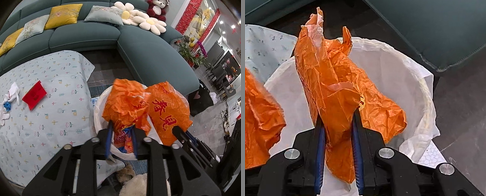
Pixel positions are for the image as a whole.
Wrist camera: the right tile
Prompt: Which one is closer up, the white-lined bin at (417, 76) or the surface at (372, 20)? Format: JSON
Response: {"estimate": "white-lined bin at (417, 76)"}

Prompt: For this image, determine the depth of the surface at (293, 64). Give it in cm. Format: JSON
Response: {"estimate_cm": 30.2}

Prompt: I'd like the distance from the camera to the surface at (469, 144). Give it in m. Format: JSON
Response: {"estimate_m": 0.632}

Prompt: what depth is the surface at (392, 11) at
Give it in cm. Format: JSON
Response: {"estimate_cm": 52.5}

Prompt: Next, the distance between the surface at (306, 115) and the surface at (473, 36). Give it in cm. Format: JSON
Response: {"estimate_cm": 42.8}

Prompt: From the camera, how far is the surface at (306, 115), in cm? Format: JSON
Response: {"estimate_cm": 36.9}

